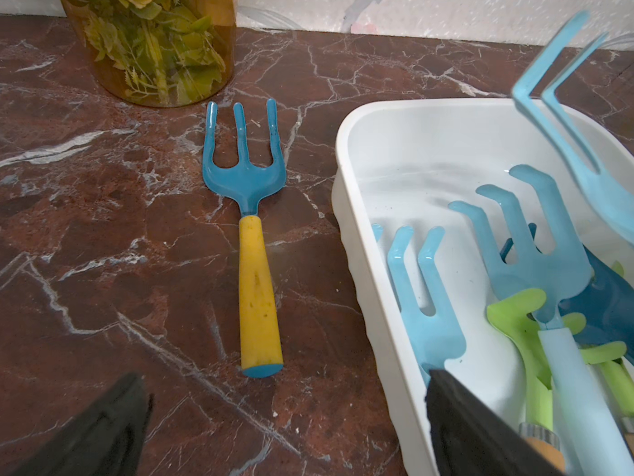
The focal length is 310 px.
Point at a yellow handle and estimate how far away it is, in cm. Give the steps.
Pixel: (260, 335)
Opposite edges: (255, 215), (263, 376)
Size in pixels = sqrt((263 - 255)^2 + (376 - 215)^2) = 161 px
Real size: about 10.1 cm
Distance = focal length * real size / size in pixels = 310 * 10.1 / 161 = 19.4 cm
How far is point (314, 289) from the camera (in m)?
0.23
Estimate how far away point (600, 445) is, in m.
0.18
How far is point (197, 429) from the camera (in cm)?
17.5
